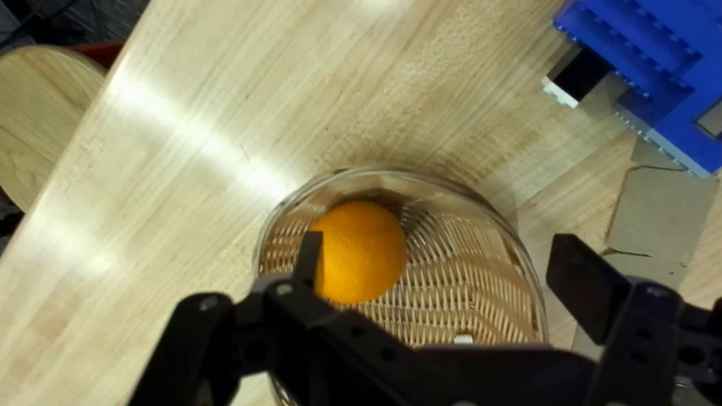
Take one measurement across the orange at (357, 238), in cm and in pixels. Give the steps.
True size: about 5.3 cm
Edge pixels: (355, 201), (363, 301)
Size in the image = sqrt((363 - 355)^2 + (301 - 201)^2) = 100 px
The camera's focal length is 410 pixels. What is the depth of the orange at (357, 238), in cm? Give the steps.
Depth = focal length * true size / size in the image = 410 * 5.3 / 100 = 21.7 cm
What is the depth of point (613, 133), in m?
0.219
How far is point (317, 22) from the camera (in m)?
0.226
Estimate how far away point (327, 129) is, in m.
0.249
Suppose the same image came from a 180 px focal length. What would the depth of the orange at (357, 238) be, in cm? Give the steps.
Depth = focal length * true size / size in the image = 180 * 5.3 / 100 = 9.5 cm
